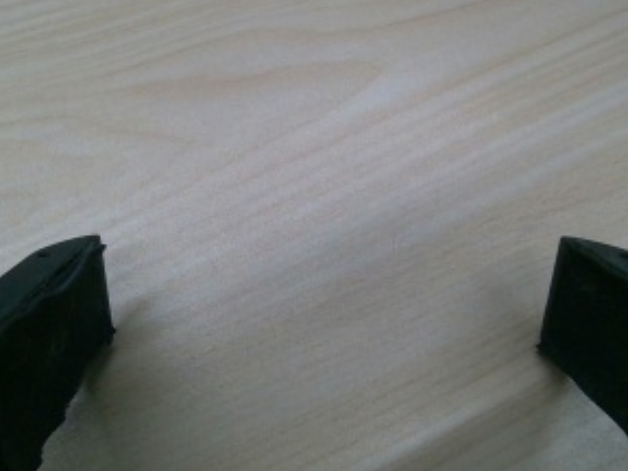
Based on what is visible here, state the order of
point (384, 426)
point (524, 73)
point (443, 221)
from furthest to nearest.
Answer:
point (524, 73) > point (443, 221) > point (384, 426)

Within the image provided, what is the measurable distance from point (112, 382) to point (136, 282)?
22 millimetres

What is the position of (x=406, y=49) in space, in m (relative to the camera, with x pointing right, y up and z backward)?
(0.027, 0.055, -0.141)

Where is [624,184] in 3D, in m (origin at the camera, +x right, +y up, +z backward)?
(0.079, 0.013, -0.126)

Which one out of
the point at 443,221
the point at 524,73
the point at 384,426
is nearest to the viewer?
the point at 384,426

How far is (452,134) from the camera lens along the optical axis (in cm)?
12.9

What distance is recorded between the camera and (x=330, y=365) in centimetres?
10.2

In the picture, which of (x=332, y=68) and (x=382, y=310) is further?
(x=332, y=68)

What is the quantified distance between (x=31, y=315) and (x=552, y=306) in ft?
0.288

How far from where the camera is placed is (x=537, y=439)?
0.323 feet

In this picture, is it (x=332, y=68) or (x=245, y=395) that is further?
(x=332, y=68)

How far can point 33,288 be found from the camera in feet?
0.220

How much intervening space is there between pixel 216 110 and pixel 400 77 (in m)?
0.053

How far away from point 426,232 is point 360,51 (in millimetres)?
60

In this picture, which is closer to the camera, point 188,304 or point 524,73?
point 188,304

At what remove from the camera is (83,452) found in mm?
91

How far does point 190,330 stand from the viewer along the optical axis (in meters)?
0.103

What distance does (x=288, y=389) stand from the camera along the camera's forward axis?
3.90 inches

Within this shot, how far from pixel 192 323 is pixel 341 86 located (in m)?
0.077

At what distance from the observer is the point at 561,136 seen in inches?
5.16

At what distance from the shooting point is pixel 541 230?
0.119 m

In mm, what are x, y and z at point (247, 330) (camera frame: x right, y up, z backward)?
(-15, -21, -104)

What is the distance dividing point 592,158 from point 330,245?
74 millimetres
